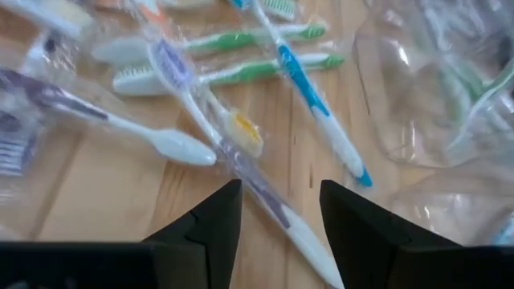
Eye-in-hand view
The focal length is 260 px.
Compared with the fingertips, the purple-and-white toothbrush at (257, 181) sits off to the side by 1.0 cm left.
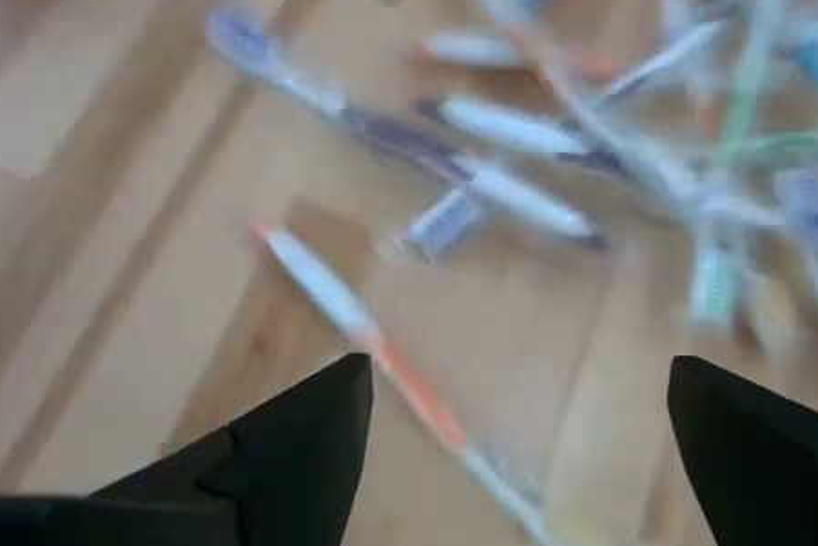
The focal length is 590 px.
Compared with the fingertips, the orange-accented brush at (416, 390) sits off to the side by 3.1 cm left.
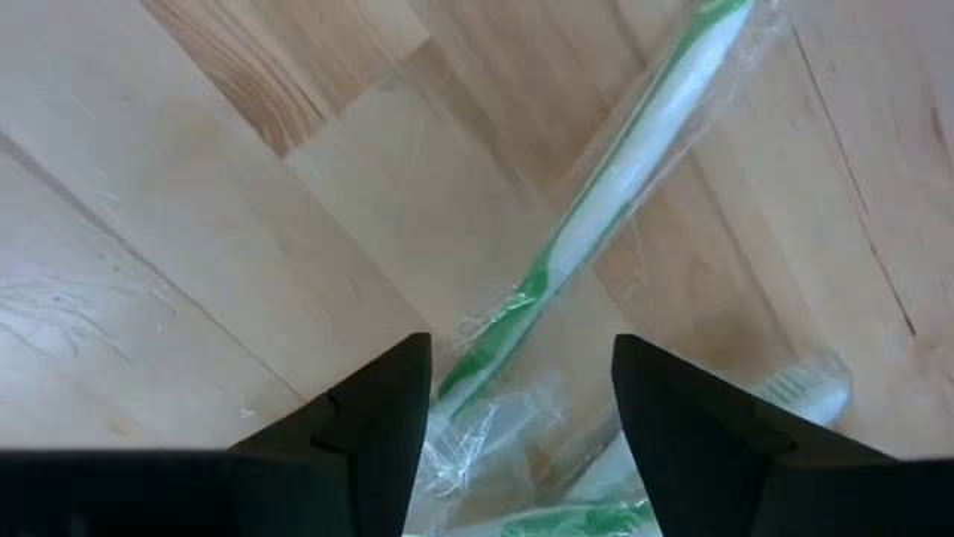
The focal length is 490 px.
Compared with the fingertips, the green toothbrush at (598, 209) sits off to the side by 1.9 cm right.
